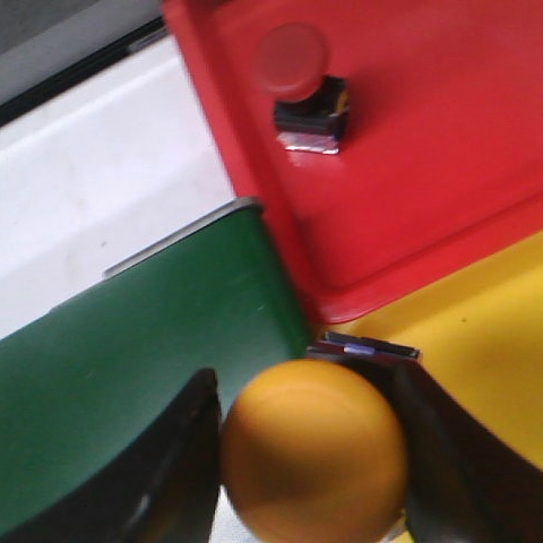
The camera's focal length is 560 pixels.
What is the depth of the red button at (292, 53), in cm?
26.9
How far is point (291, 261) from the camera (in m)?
0.295
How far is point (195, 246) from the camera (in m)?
0.261
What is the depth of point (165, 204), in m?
0.351
